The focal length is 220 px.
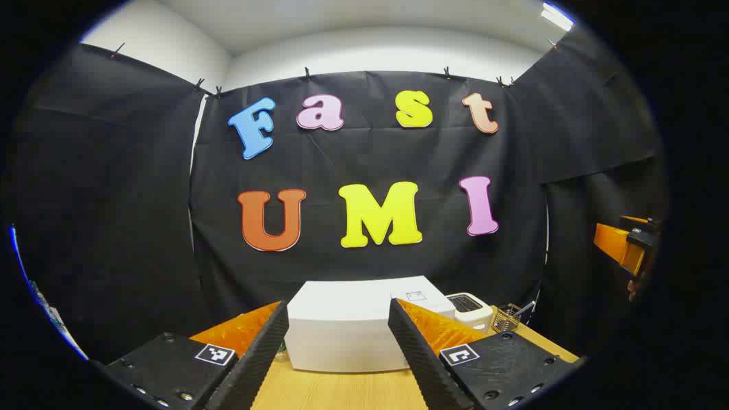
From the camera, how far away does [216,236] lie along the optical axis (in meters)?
0.783

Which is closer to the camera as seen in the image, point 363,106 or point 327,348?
point 327,348

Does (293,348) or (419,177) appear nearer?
(293,348)

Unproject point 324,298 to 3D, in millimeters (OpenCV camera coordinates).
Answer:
(-99, 273, 506)

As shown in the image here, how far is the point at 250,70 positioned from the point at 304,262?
5.304ft

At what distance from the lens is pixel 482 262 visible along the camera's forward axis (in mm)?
834

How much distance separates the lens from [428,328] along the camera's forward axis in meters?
0.100

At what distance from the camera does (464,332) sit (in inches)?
3.54

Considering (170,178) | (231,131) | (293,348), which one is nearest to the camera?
(293,348)

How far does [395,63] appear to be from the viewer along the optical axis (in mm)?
1036

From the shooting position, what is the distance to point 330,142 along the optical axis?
0.926 meters

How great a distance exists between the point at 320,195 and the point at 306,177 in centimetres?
11.0

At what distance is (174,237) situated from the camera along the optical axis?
650 mm

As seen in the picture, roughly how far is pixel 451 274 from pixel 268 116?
117.0 cm

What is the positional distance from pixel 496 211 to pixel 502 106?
26.73 inches

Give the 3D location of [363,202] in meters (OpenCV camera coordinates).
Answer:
(-0.005, -0.009, 0.893)

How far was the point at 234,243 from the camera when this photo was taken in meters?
0.799

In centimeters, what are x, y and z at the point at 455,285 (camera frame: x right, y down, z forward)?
(39.7, 38.4, 82.4)

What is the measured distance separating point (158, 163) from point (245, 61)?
51.69 inches

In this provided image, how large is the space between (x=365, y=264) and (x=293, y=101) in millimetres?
935

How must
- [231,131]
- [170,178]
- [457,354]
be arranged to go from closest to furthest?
[457,354]
[170,178]
[231,131]

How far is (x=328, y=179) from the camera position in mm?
905

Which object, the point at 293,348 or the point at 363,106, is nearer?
the point at 293,348
